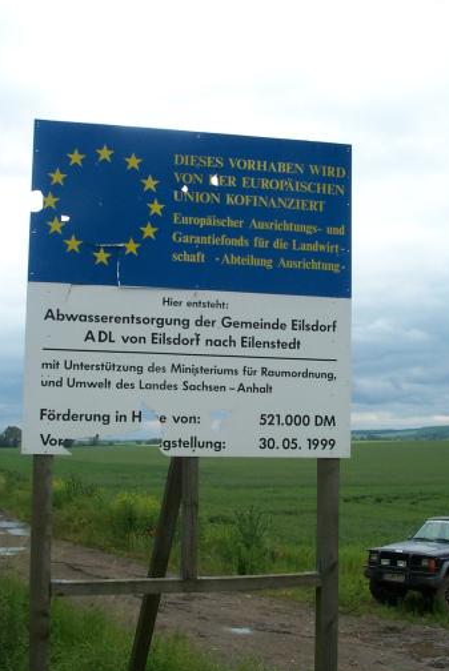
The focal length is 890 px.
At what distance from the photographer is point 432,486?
5187cm

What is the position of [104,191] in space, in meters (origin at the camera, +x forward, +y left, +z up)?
(4.75, 0.64, 0.77)

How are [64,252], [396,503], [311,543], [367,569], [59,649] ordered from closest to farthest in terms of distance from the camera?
[64,252]
[59,649]
[367,569]
[311,543]
[396,503]

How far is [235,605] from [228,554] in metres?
2.92

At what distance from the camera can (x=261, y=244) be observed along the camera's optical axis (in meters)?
4.92

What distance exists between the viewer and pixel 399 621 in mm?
13174

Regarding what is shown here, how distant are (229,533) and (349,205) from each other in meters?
14.0

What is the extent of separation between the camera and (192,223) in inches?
191

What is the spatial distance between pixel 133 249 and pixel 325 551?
1.96m

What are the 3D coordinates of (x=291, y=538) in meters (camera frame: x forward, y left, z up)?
(22.57, -1.70, -5.17)

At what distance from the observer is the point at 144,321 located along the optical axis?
4718 mm

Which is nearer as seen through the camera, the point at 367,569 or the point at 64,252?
the point at 64,252

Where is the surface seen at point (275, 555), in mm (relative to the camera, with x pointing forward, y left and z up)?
(17185, -982, -4276)

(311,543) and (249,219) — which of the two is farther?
(311,543)

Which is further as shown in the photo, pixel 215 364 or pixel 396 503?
pixel 396 503

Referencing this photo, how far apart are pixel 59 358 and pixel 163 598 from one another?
10443 mm

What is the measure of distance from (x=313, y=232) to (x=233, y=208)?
0.48m

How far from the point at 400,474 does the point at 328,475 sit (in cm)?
6438

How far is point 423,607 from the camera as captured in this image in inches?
557

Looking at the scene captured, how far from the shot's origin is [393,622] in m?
13.0

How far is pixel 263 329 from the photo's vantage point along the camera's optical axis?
4859 mm

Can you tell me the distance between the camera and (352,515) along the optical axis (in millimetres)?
32092

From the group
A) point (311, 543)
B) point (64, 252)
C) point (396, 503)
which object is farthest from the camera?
point (396, 503)
